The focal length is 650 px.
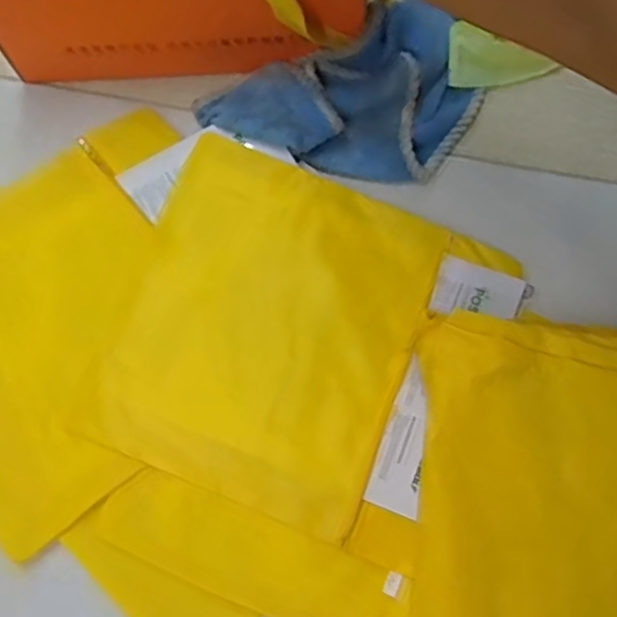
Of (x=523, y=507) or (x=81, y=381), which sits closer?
(x=523, y=507)

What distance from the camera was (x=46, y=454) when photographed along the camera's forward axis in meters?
0.493

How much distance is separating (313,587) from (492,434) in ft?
0.556

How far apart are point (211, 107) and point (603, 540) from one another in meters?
0.457

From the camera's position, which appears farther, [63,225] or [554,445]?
[63,225]

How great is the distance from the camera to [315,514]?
0.474 m

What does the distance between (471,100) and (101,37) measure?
32.2cm

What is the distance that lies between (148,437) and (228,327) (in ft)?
0.335

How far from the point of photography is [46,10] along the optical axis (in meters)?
0.515

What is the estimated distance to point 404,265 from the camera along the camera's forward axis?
533 millimetres

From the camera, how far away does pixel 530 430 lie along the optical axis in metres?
0.449

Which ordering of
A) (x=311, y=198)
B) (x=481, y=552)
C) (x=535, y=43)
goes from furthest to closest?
1. (x=311, y=198)
2. (x=481, y=552)
3. (x=535, y=43)

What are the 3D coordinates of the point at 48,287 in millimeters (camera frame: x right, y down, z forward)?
(-210, -17, 538)

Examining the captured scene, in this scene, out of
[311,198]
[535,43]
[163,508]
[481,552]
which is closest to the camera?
[535,43]

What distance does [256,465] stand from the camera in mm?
487

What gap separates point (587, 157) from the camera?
0.582 metres

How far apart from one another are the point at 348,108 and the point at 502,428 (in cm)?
30.4

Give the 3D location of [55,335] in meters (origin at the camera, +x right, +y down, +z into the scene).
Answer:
(-0.200, 0.022, 0.522)

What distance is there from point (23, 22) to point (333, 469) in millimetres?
420

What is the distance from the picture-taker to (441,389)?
436 millimetres

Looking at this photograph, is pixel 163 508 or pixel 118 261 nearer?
pixel 163 508

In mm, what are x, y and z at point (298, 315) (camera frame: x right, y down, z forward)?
(-8, 5, 514)

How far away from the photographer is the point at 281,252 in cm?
52.4
